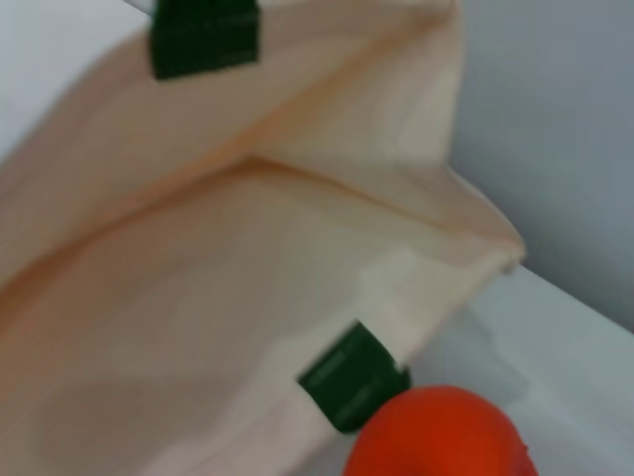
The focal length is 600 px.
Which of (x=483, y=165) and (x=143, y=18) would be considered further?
(x=143, y=18)

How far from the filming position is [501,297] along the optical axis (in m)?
0.351

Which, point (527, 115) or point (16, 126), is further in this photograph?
point (16, 126)

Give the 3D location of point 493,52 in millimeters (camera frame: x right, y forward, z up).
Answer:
(94, 335, 104)

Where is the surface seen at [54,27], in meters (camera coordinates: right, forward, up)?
(-0.251, 0.566, 0.198)

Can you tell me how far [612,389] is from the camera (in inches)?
12.24

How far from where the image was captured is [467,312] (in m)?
0.344

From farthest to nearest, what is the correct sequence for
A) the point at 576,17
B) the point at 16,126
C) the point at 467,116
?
the point at 16,126, the point at 467,116, the point at 576,17

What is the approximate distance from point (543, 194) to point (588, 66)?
0.087m

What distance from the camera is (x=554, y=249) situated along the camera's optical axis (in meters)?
0.380

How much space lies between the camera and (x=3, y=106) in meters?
0.482

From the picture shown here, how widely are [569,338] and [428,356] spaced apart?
0.078 metres

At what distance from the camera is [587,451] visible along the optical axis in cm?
28.9

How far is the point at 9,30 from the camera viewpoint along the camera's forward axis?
0.564 m

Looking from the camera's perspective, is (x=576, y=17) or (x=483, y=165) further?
(x=483, y=165)

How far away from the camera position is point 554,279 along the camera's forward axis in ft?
1.287

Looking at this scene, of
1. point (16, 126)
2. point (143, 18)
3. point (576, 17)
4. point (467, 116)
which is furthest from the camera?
point (143, 18)

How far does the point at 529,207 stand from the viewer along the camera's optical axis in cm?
37.7

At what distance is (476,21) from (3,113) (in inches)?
14.41

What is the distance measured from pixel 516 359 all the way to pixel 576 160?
0.115 m

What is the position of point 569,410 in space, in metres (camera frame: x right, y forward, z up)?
(0.123, 0.304, -0.086)

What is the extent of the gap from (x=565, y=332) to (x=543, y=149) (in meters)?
0.104
